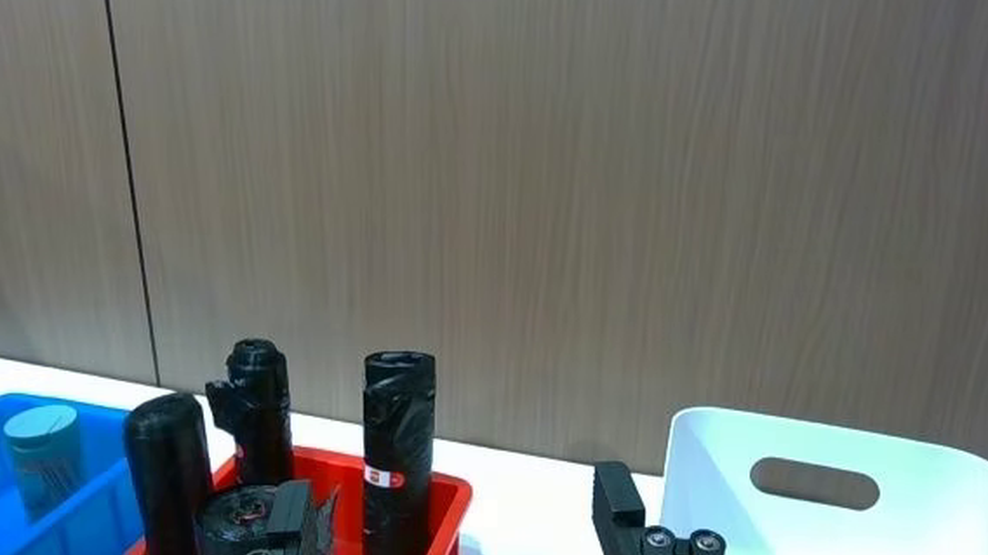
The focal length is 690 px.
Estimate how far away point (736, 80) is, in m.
0.48
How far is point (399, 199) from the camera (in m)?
0.59
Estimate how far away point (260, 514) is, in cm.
28.7
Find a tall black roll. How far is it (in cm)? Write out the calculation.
Pixel: (397, 376)
Edge pixels: (366, 476), (428, 476)
Size in pixels = 428 - 366 = 62 px
Actual size ~ 4.0 cm
Distance = focal length * actual size / size in pixels = 690 * 4.0 / 62 = 44.5 cm
